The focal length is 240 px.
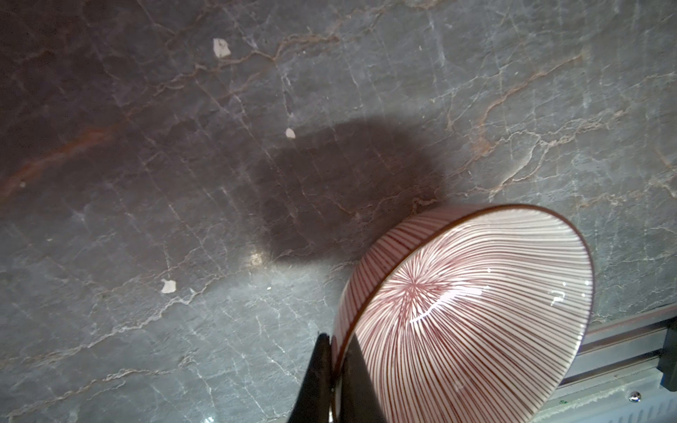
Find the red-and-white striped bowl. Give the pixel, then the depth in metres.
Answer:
(465, 314), 0.135 metres

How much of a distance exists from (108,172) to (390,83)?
0.140m

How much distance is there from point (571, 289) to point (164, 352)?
215mm

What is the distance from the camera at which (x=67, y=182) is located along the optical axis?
110mm

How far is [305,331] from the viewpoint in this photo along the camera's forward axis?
0.150 m

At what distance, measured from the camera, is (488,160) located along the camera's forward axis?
0.448 feet

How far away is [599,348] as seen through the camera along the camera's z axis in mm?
195

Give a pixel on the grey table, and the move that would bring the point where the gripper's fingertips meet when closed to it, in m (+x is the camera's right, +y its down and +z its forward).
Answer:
[183, 183], offset (-0.074, -0.063, 0.023)

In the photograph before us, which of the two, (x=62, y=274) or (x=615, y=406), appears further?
(x=615, y=406)

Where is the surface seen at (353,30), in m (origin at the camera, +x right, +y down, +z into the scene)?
(0.008, -0.077, 0.110)

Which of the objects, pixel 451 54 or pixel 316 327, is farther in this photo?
pixel 316 327

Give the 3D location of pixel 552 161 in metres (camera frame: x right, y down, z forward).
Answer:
(0.130, -0.027, 0.142)

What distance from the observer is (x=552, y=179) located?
0.478 ft

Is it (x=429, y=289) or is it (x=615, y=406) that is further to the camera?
(x=615, y=406)

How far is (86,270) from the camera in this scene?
4.80 inches

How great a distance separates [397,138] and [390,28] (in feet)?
0.154

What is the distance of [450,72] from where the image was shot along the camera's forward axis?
0.395ft

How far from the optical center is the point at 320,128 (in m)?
0.119

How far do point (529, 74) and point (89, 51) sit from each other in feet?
0.680
